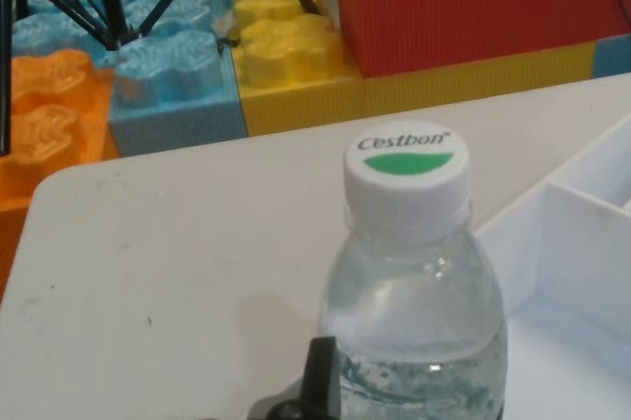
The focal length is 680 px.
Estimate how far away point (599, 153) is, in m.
0.36
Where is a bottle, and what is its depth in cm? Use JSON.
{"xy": [412, 325], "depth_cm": 17.8}
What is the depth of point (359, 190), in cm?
16.1
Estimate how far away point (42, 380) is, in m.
0.35
